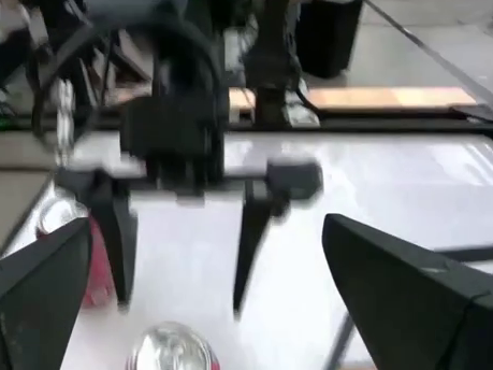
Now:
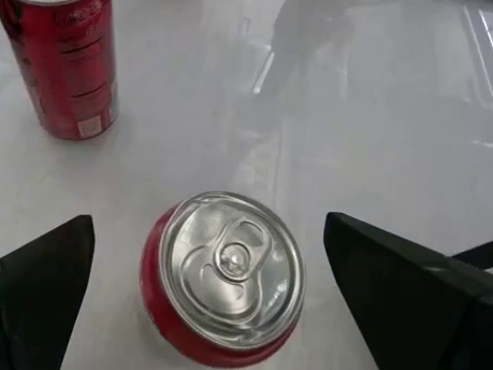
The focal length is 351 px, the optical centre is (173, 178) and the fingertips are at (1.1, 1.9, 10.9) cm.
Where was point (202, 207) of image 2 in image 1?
[151, 336]
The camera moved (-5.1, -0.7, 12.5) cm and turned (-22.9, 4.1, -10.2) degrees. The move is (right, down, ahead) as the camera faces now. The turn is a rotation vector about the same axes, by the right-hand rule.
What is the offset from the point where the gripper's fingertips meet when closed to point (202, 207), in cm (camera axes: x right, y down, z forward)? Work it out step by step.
Same point in image 1: (151, 336)
Lens distortion: small
Without the rotation = (151, 336) rotated by (22.9, -4.1, 10.2) degrees = (115, 180)
Disparity in x = 115 − 202 = -87 px
Pixels from centre = 115 − 173 = -58 px
Depth = (focal length × move right − pixels from centre × move ahead) ÷ disparity = (351 × (-5.1) − (-58) × 12.5) ÷ (-87) = (-1790.1 − (-725)) ÷ (-87) = -1065.1 ÷ (-87) = 12.2 cm
Right of the camera = (x − centre x) × depth ÷ focal length = (202 − 173) × 12.2 ÷ 351 = 1.0 cm
Down from the camera = (y − centre y) × depth ÷ focal length = (207 − 178) × 12.2 ÷ 351 = 1.0 cm
Offset = (right, down, depth) − fingertips = (1.0, 1.0, 12.2) − (1.1, 1.9, 10.9) = (-0.1, -0.9, 1.3) cm
Between the fingers? no
